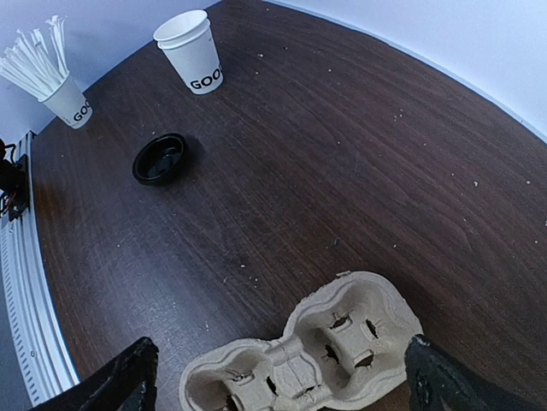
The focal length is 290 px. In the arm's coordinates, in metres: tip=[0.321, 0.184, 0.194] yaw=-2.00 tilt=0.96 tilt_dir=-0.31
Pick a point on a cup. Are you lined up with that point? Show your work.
Cup: pixel (183, 38)
Going straight down, the gripper lands at: (312, 359)
Offset right in the image ≈ -0.145 m
Offset up in the image ≈ 0.389 m
Image right, in the arm's axes = (cos(yaw), sin(yaw)) = (cos(-2.00), sin(-2.00)) = (-0.416, -0.909)
Image up, in the arm's axes = (-sin(yaw), cos(yaw)) = (0.909, -0.416)
Move = offset right × image right + offset up × image up = -0.145 × (-0.416, -0.909) + 0.389 × (0.909, -0.416) = (0.414, -0.030) m
Goal = tip + move = (0.321, 0.184) + (0.414, -0.030) = (0.735, 0.154) m
Distance to move = √(0.414² + (-0.030)²) = 0.415 m
Lined up (within 0.02 m)? 0.415 ≥ 0.02, so no
